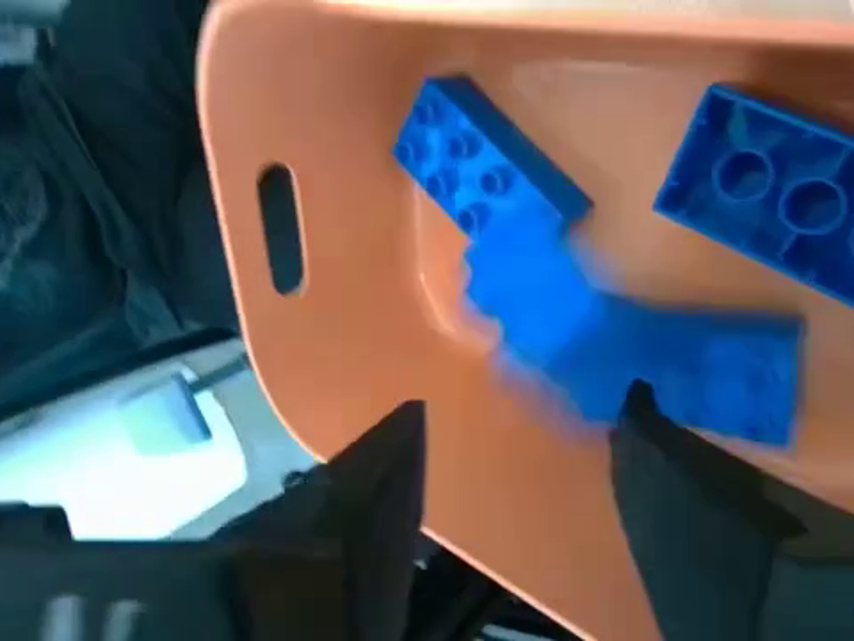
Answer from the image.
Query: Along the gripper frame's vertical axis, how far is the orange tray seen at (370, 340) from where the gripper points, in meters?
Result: It's 0.030 meters down.
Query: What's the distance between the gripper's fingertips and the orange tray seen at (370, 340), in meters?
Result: Distance is 0.126 meters.
